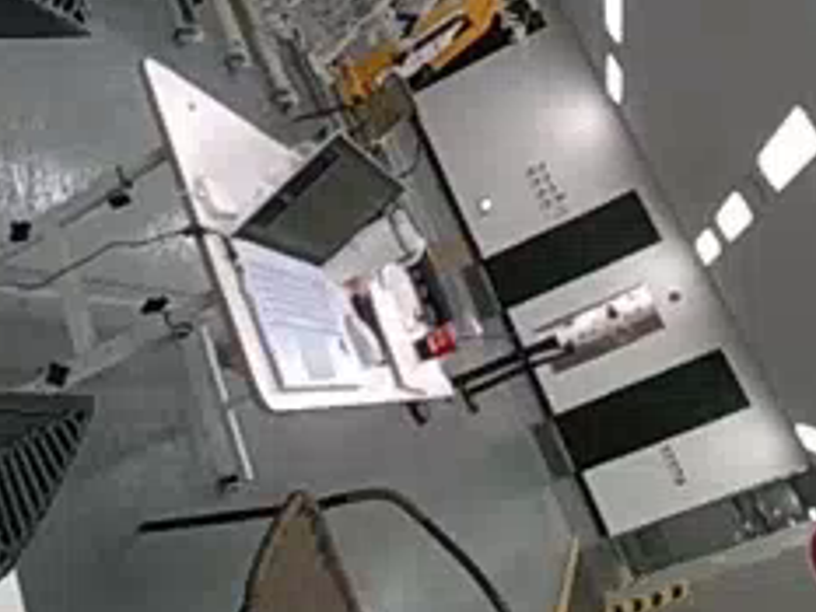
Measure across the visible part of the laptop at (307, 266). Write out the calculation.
Actual size ≈ 36.4 cm
Opposite edges: (285, 386), (330, 142)
Apparent size = √((330 - 285)² + (386 - 142)²) = 248 px
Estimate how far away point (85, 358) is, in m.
1.226
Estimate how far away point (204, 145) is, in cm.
126.2
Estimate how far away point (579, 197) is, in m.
8.430
